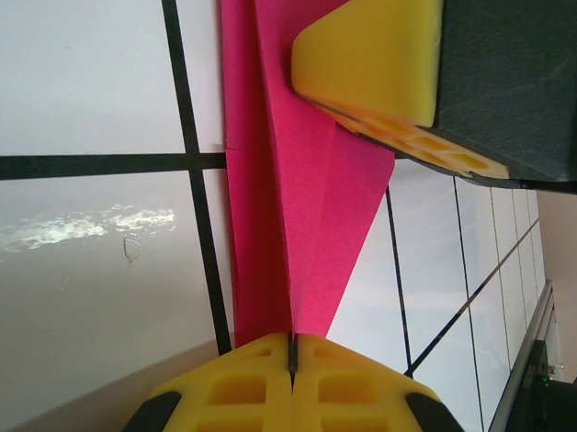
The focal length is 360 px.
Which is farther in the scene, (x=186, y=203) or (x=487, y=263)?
(x=487, y=263)

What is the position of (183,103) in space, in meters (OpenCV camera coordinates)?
(-0.025, -0.027, 0.085)

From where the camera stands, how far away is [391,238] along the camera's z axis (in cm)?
16.2

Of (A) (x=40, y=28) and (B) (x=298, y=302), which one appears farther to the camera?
(B) (x=298, y=302)

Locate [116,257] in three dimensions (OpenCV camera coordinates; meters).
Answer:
(-0.034, 0.008, 0.071)

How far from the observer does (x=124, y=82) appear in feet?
0.245

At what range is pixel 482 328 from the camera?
0.265 meters

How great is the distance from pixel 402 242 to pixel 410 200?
0.93 inches

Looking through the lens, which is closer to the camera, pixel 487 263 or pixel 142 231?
pixel 142 231

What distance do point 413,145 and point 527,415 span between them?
0.355 metres

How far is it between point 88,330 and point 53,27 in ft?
0.183

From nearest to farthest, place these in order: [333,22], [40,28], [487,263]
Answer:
[40,28] < [333,22] < [487,263]

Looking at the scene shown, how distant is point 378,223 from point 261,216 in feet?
0.239

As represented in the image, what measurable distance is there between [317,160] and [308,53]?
2.8 cm

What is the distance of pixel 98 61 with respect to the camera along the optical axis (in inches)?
2.80

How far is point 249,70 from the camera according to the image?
0.319 feet

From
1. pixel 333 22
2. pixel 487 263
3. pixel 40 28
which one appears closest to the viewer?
pixel 40 28

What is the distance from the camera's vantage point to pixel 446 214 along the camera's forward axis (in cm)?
22.1

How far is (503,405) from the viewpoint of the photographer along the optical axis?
29.2 centimetres

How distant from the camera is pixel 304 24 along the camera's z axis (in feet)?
0.345

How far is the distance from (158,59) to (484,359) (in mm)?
288

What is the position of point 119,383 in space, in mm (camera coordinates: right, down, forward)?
(-33, 33, 70)

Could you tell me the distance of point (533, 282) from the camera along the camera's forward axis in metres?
0.455
